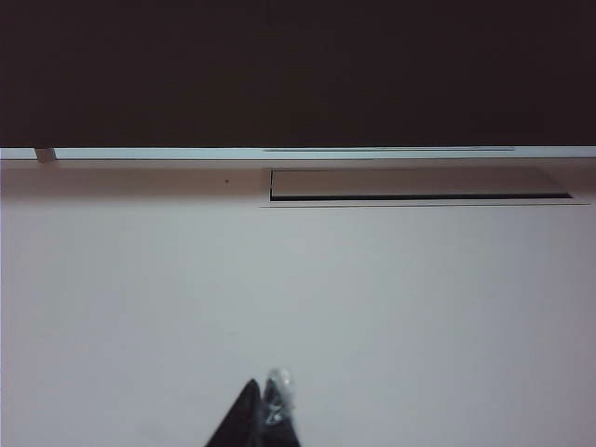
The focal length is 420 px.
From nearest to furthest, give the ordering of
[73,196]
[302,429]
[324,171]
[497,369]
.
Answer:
[302,429] < [497,369] < [73,196] < [324,171]

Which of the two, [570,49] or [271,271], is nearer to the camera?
[271,271]

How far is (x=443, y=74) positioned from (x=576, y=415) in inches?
17.57

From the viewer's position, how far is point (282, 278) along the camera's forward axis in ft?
1.249

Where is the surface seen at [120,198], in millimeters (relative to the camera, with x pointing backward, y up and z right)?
(-511, 28, -220)

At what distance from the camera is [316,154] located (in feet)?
2.061

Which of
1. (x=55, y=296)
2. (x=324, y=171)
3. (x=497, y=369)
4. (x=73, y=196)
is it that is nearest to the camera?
(x=497, y=369)

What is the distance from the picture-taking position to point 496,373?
0.293 m

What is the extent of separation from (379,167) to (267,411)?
1.844 ft

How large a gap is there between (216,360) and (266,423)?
229mm

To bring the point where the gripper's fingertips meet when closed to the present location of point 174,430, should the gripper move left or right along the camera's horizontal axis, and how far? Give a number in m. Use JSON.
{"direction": "left", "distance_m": 0.067}

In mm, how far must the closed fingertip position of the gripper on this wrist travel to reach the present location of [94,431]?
208

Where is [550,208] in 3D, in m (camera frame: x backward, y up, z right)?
(-0.516, 0.017, 0.300)

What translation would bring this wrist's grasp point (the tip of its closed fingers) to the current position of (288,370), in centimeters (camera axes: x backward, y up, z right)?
(-19.5, -6.4, -0.1)

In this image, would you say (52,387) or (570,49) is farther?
(570,49)

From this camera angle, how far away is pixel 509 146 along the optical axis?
648 millimetres

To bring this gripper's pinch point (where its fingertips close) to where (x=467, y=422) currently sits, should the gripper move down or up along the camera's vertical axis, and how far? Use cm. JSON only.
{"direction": "down", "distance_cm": 8.5}

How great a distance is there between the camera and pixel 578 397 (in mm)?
276

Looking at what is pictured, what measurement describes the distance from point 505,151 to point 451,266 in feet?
1.107

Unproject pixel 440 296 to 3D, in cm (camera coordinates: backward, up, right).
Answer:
(-36.4, -6.4, 11.7)

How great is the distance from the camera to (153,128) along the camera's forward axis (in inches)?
22.98

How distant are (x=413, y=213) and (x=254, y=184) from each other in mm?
205

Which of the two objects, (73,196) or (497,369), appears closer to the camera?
(497,369)

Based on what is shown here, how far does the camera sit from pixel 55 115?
566 mm

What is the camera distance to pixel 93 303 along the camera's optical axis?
13.65 inches

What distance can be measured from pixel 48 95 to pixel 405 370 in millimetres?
547

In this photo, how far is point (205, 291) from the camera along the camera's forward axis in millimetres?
363
